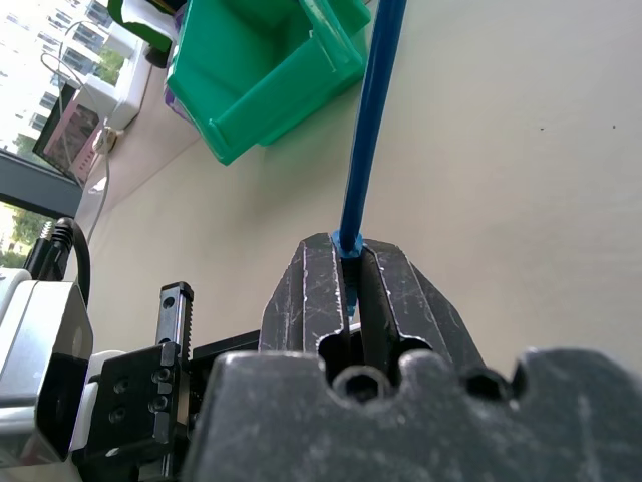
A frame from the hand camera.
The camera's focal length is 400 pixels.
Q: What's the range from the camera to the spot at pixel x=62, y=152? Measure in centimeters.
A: Maybe 104.3 centimeters.
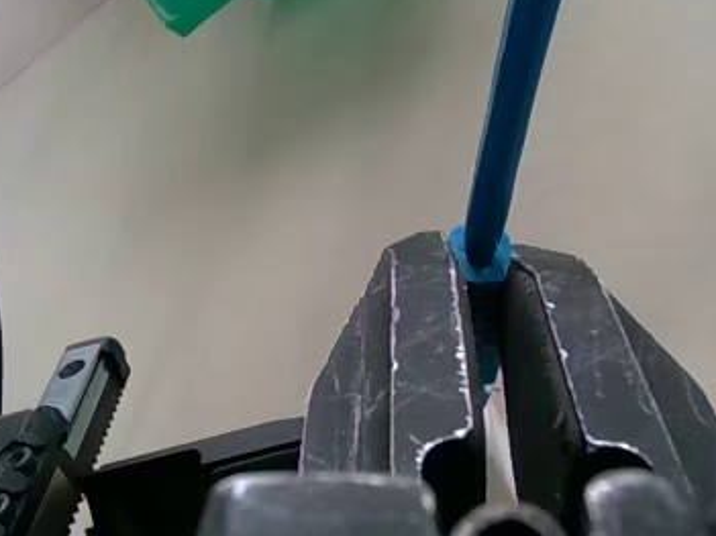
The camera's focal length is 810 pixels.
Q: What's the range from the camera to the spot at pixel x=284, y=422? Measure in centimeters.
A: Maybe 15.0 centimeters.
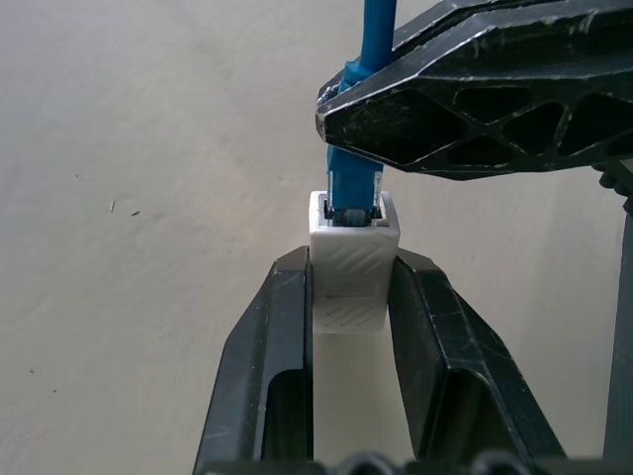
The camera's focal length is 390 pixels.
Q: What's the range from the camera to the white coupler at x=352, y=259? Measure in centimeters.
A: Maybe 8.9 centimeters.
